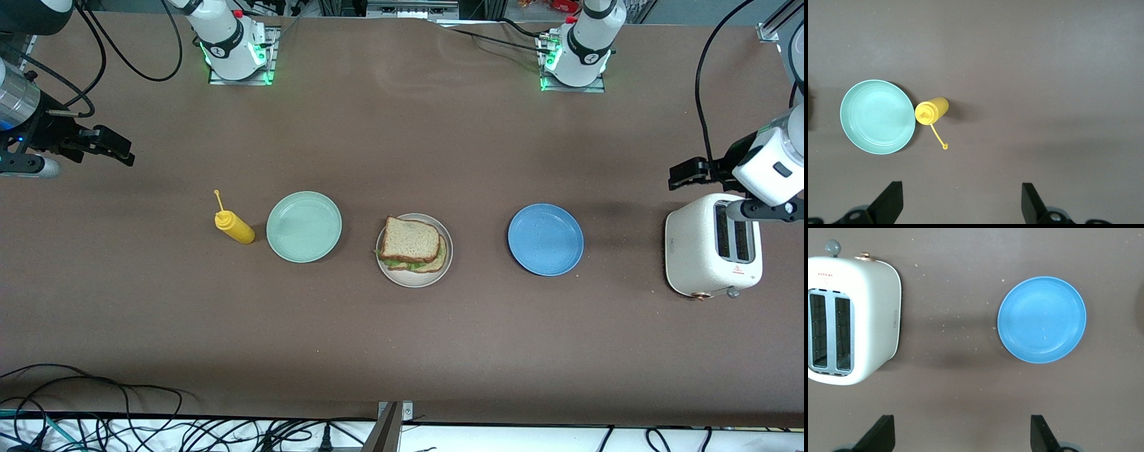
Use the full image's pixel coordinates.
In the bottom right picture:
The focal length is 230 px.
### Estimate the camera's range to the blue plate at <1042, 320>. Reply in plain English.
The camera is 53.3 cm from the blue plate at <1042, 320>.

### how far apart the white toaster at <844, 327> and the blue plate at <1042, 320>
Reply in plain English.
40.7 cm

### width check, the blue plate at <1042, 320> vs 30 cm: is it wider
no

